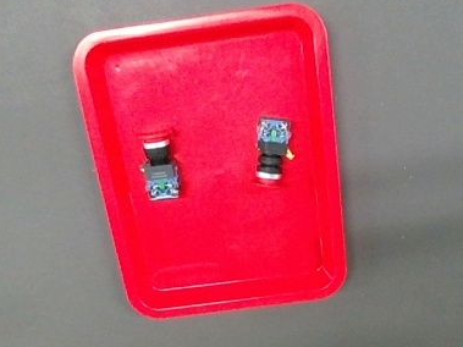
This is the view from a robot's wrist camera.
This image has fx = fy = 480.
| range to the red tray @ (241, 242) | 0.575 m |
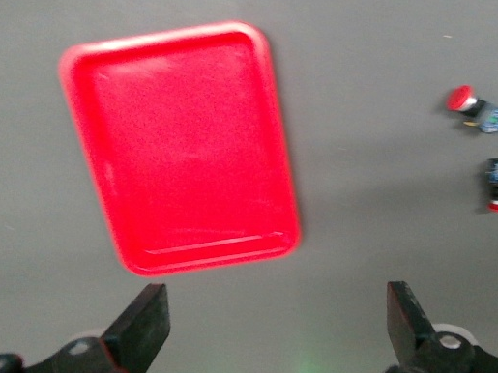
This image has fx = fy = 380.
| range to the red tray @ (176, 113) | 0.517 m |
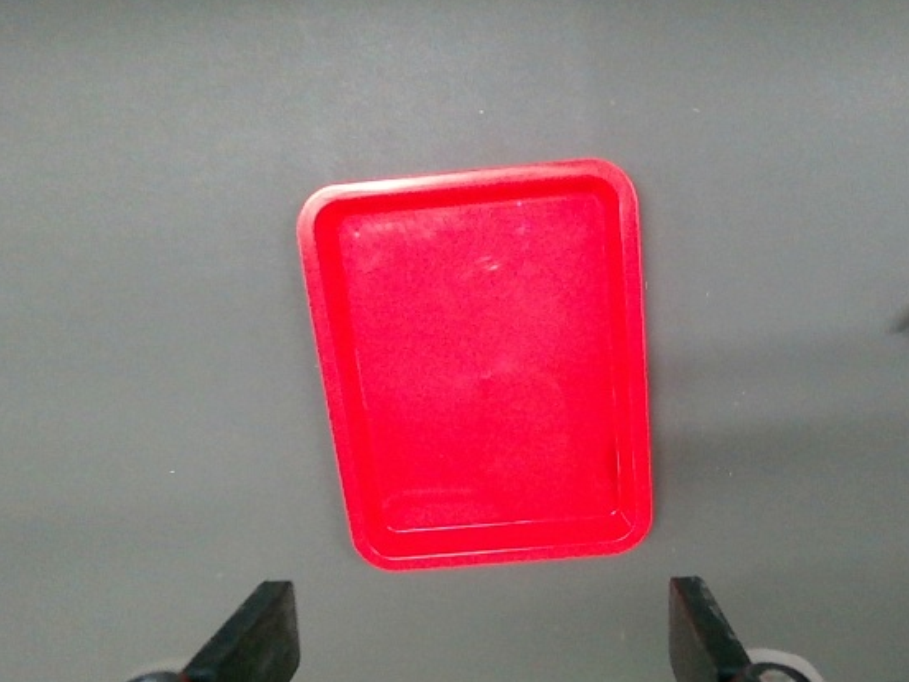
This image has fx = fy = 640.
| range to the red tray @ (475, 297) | 0.530 m |
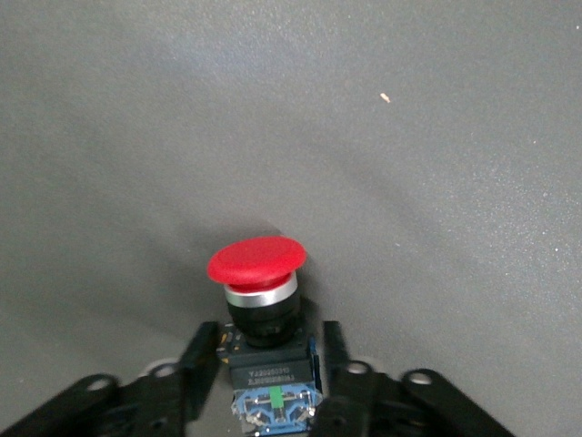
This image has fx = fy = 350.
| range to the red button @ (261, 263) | 0.129 m |
